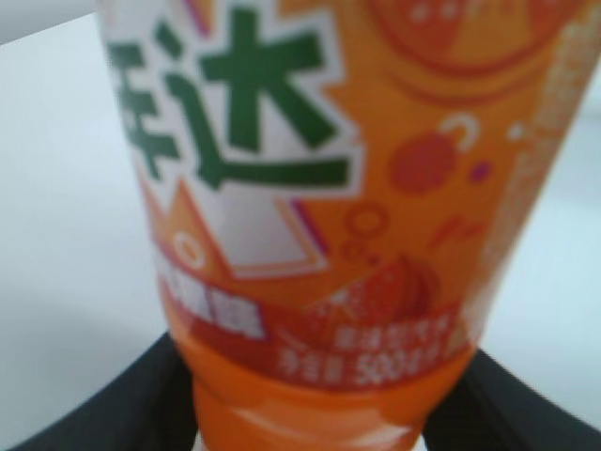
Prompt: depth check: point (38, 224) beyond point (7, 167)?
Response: no

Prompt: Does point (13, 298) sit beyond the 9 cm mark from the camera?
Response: yes

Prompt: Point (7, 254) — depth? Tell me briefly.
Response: About 21.1 cm from the camera.

